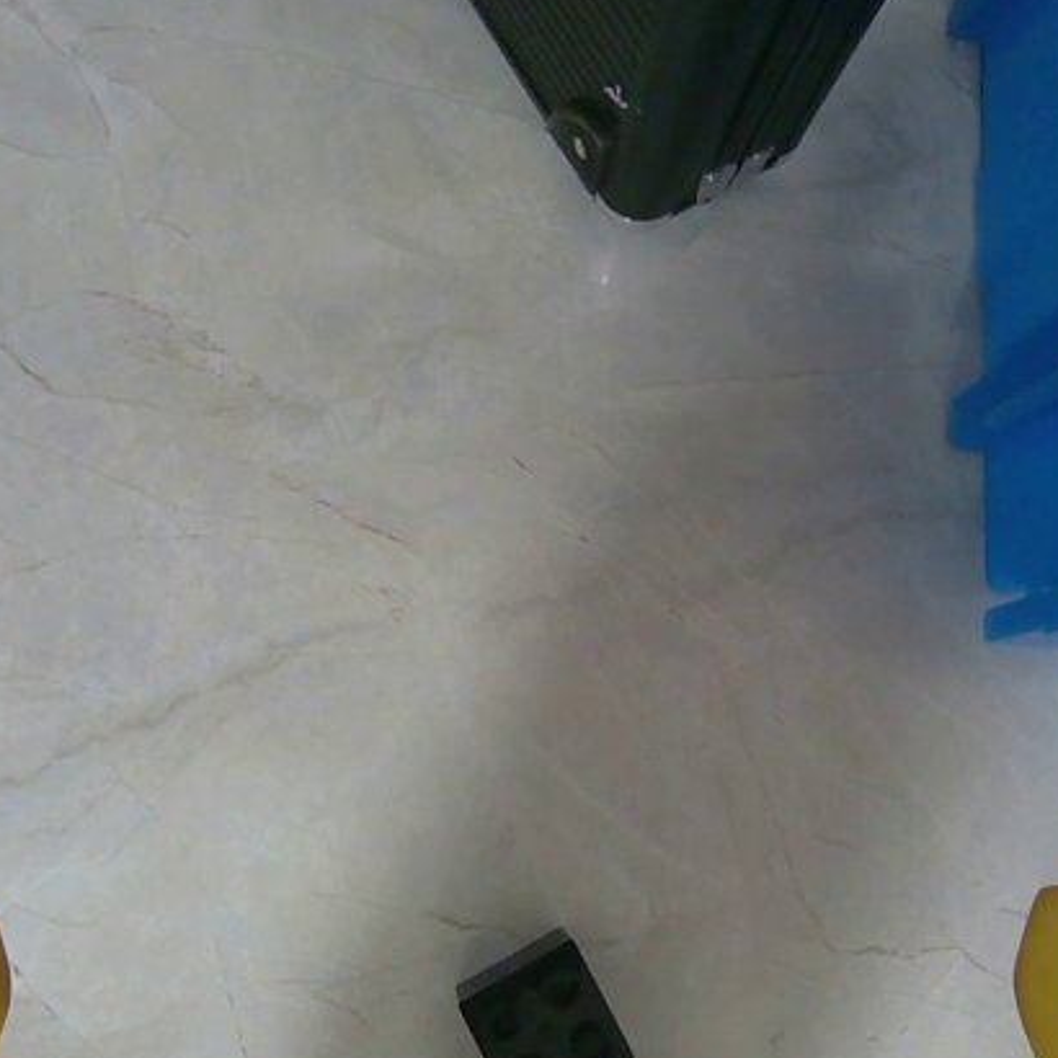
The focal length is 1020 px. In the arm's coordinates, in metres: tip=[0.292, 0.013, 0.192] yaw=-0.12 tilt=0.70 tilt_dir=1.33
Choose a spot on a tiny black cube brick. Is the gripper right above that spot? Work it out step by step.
Tiny black cube brick: pixel (543, 1025)
Going straight down, the gripper lands at: (441, 858)
Error right in the image ~ 0.024 m
Error up in the image ~ -0.037 m
Image right, in the arm's axes = (cos(yaw), sin(yaw)) = (cos(-0.12), sin(-0.12)) = (0.993, -0.120)
Image up, in the arm's axes = (-sin(yaw), cos(yaw)) = (0.120, 0.993)
Move = error right * image right + error up * image up = 0.024 * (0.993, -0.120) + (-0.037) * (0.120, 0.993) = (0.019, -0.040) m
Target = tip + move = (0.292, 0.013) + (0.019, -0.040) = (0.311, -0.027) m
Distance to move = sqrt(0.019**2 + (-0.040)**2) = 0.044 m
Lined up (within 0.02 m)? 0.044 >= 0.02, so no
